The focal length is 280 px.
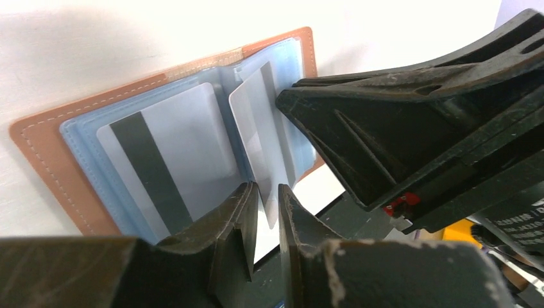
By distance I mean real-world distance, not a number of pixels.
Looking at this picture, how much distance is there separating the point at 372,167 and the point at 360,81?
44 millimetres

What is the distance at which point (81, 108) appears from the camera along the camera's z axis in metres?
0.10

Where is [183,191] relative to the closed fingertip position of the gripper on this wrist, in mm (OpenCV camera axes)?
(-42, 1, -9)

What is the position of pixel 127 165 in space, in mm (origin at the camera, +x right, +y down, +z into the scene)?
(-63, 4, 118)

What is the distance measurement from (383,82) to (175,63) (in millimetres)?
96

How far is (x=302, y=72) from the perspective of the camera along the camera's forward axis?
180 millimetres

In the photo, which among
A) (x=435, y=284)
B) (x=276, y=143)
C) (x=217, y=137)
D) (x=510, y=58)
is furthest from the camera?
(x=276, y=143)

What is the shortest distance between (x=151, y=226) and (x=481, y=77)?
0.494 feet

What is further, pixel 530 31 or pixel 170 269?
pixel 530 31

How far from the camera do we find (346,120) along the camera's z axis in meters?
0.14

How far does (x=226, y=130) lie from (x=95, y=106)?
60mm

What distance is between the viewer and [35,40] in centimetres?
9.2

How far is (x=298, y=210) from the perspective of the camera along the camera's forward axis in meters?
0.10

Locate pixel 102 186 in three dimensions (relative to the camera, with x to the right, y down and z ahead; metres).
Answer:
(-0.072, 0.012, 0.115)

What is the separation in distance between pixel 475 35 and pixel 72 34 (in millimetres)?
514

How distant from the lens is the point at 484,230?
6.13 inches

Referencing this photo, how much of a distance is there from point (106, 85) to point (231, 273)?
0.09 metres

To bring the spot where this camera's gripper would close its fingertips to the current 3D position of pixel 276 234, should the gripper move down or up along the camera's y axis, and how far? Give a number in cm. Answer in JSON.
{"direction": "down", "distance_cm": 4.4}

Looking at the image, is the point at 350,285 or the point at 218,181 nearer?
the point at 350,285

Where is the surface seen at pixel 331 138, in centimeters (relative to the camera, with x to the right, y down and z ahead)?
(3.0, -1.0, 15.0)

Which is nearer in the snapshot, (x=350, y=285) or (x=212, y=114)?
(x=350, y=285)

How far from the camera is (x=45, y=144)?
101 mm

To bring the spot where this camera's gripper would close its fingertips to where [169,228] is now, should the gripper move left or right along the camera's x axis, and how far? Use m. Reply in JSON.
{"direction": "left", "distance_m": 0.050}

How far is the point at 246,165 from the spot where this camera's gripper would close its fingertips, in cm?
2.3

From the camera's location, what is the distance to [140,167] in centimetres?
12.1

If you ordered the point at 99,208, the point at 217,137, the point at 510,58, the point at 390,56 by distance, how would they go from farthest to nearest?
the point at 390,56 → the point at 217,137 → the point at 99,208 → the point at 510,58

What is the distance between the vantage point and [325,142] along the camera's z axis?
6.02 inches
